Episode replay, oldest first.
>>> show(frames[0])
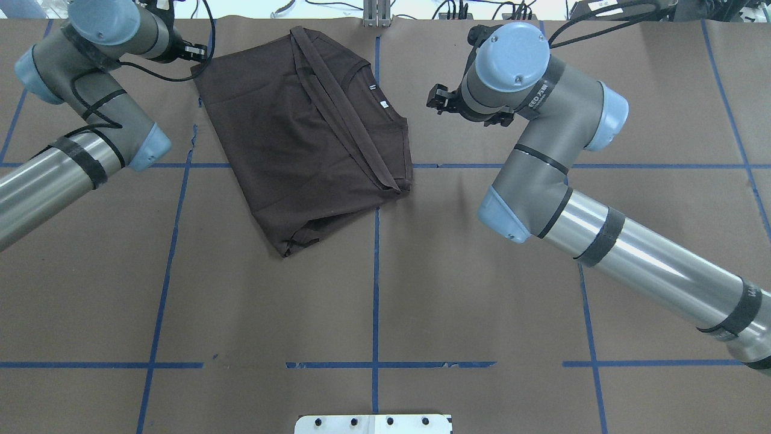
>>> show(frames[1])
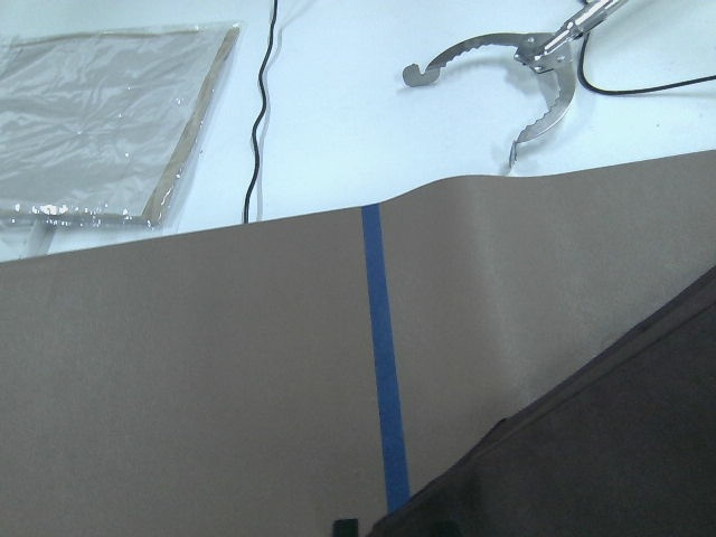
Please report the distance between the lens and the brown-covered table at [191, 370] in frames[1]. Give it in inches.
10.4 inches.
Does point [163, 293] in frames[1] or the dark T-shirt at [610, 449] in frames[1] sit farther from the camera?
Point [163, 293] in frames[1].
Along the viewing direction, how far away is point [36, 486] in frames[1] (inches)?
9.7 inches.
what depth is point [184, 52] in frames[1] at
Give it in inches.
22.9 inches.
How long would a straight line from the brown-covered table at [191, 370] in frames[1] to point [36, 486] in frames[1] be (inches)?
3.5 inches.
